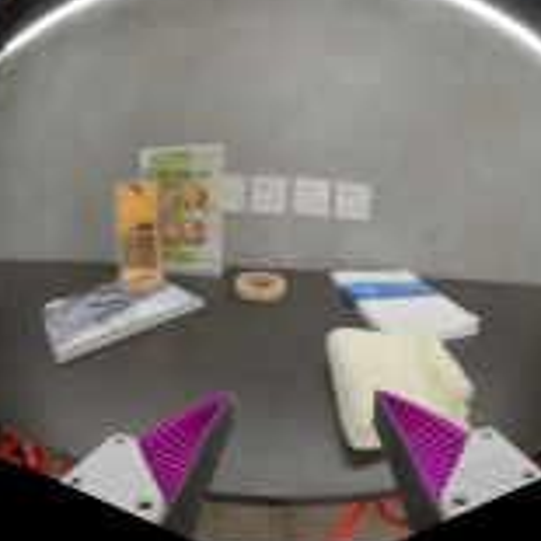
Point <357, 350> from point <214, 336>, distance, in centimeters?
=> 23.3
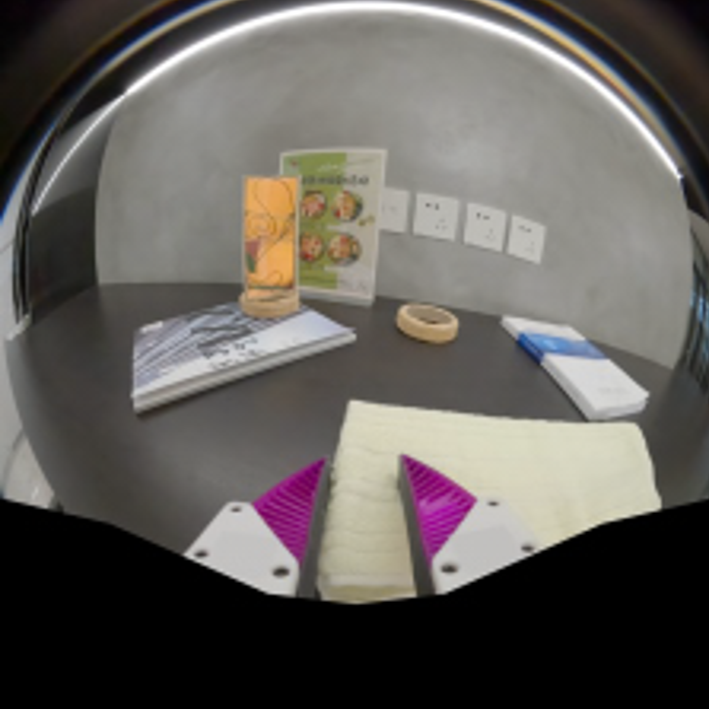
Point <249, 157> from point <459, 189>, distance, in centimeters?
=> 46.5
